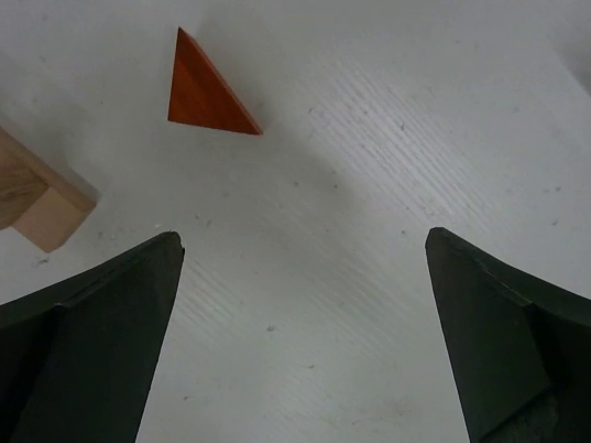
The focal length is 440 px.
How far ahead of the fingertips is the orange triangular block near (x=203, y=100), measured along the gripper's pointing direction (cm)? Tell me briefly. Answer: Roughly 7.2cm ahead of the tips.
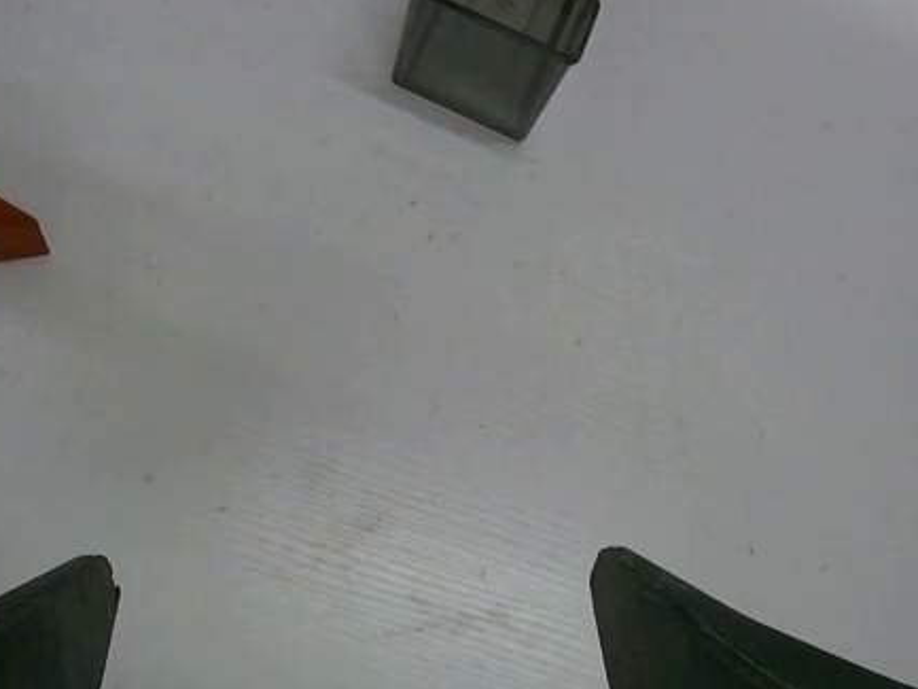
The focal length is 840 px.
How far ahead of the fingertips is the translucent dark grey plastic bin near (x=501, y=15), measured along the gripper's pointing direction (cm)? Tell me briefly. Answer: Roughly 28.9cm ahead of the tips.
